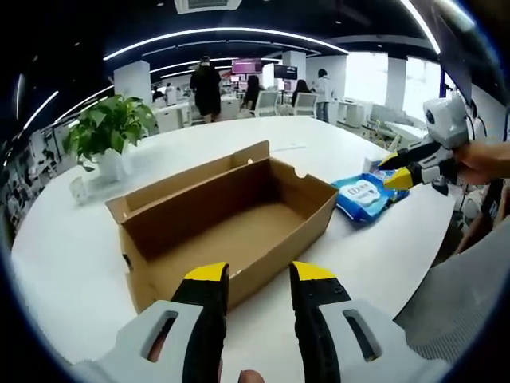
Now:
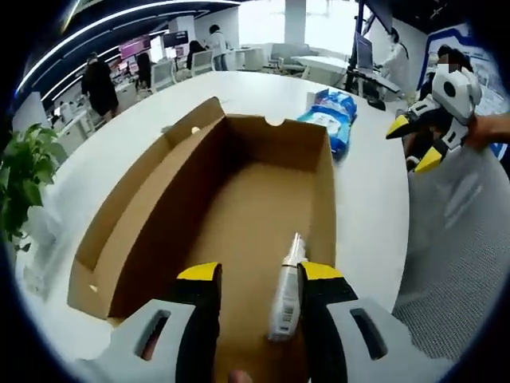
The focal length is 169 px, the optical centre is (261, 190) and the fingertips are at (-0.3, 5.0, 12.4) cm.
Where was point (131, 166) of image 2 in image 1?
[198, 165]
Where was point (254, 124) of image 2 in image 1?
[287, 172]
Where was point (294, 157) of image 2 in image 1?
[310, 210]
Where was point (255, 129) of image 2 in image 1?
[287, 176]
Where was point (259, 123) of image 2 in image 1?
[290, 172]
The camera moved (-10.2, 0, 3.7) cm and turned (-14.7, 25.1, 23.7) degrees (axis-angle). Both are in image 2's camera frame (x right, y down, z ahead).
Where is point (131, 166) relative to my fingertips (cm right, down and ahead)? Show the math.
Same point in image 1: (198, 165)
Lens distortion: too large to triangulate
Estimated depth ≈ 22.9 cm
Right of the camera ≈ -22.6 cm
Down from the camera ≈ -4.2 cm
From the fingertips = (right, down, depth) − fingertips = (-22.6, -4.2, 22.9) − (-0.3, 5.0, 12.4) = (-22.3, -9.2, 10.5) cm
Would closing now pinch that exact spot? no
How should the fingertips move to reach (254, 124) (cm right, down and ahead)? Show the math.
Same point in image 1: (287, 172)
Lens distortion: small
Corrected for the turn = (287, 172) rotated by (14.7, -25.1, -23.7) degrees = (192, 131)
Parallax in x = 192 − 254 = -62 px
Pixels from centre = 192 − 261 = -69 px
Depth = (focal length × move right − pixels from centre × move ahead) ÷ parallax = (169 × (-10.2) − (-69) × 3.7) ÷ (-62) = (-1723.8 − (-255.3)) ÷ (-62) = -1468.5 ÷ (-62) = 23.7 cm
Right of the camera ≈ -1.0 cm
Down from the camera ≈ -9.7 cm
From the fingertips = (right, down, depth) − fingertips = (-1.0, -9.7, 23.7) − (-0.3, 5.0, 12.4) = (-0.7, -14.7, 11.3) cm
Would closing now pinch that exact spot? no
